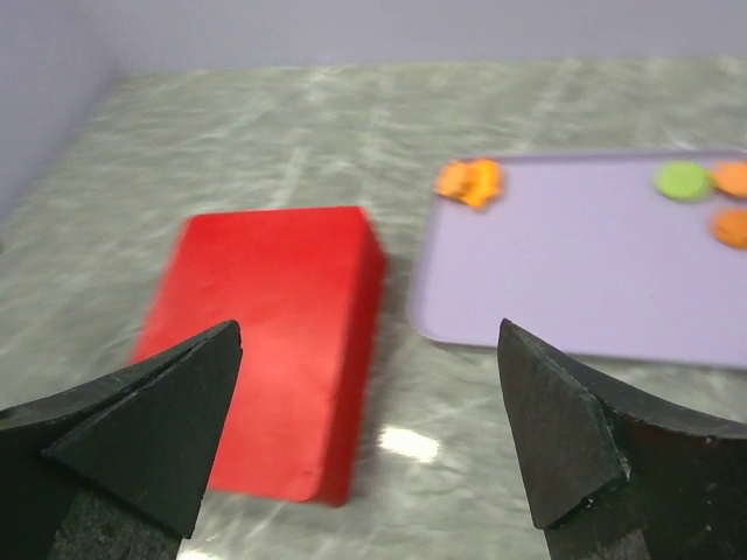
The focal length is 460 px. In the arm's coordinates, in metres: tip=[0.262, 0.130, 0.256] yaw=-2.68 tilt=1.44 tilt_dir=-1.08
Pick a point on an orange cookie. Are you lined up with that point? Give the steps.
Orange cookie: pixel (730, 222)
Spot straight below the gripper: (465, 468)
Error right in the image ≈ 0.246 m
Error up in the image ≈ 0.187 m
Image right, in the arm's axes = (cos(yaw), sin(yaw)) = (cos(-2.68), sin(-2.68)) = (-0.895, -0.445)
Image up, in the arm's axes = (-sin(yaw), cos(yaw)) = (0.445, -0.895)
Move = error right * image right + error up * image up = 0.246 * (-0.895, -0.445) + 0.187 * (0.445, -0.895) = (-0.137, -0.277) m
Goal = tip + move = (0.262, 0.130) + (-0.137, -0.277) = (0.125, -0.147) m
Distance to move = sqrt((-0.137)^2 + (-0.277)^2) = 0.309 m
Lined up (within 0.02 m)? 0.309 >= 0.02, so no
